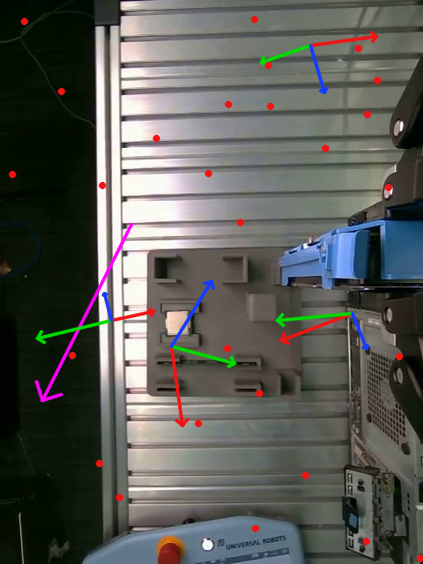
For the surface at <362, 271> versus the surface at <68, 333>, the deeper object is the surface at <68, 333>.
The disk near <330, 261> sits 13.8 cm from the camera.
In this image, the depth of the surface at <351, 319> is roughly 47.8 cm.
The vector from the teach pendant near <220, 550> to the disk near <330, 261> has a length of 48.1 cm.
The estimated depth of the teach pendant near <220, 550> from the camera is 45.3 cm.
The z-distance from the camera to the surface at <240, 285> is 49.1 cm.
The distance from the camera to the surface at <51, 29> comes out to 135.7 cm.
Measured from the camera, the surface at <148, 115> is 50.9 cm away.
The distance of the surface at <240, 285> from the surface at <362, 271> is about 37.0 cm.
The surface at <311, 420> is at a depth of 49.2 cm.
